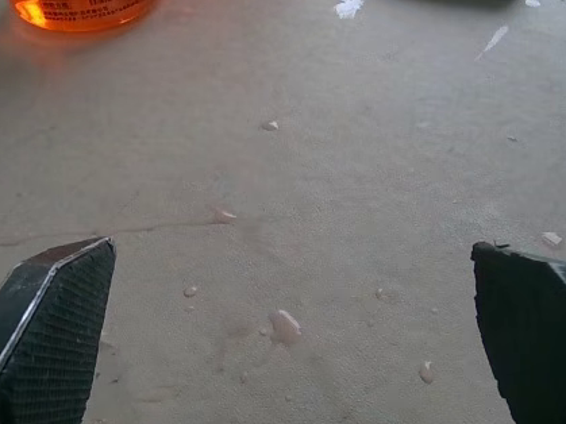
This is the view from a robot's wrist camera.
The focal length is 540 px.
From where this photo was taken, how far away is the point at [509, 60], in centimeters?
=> It's about 19.9 centimeters away.
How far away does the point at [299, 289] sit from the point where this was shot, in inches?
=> It's 5.2 inches away.
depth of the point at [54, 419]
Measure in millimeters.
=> That's 69 millimeters.
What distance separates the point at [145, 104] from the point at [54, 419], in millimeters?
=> It comes to 126 millimeters.
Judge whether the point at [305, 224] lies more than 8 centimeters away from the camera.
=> yes
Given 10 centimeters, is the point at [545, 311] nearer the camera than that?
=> yes
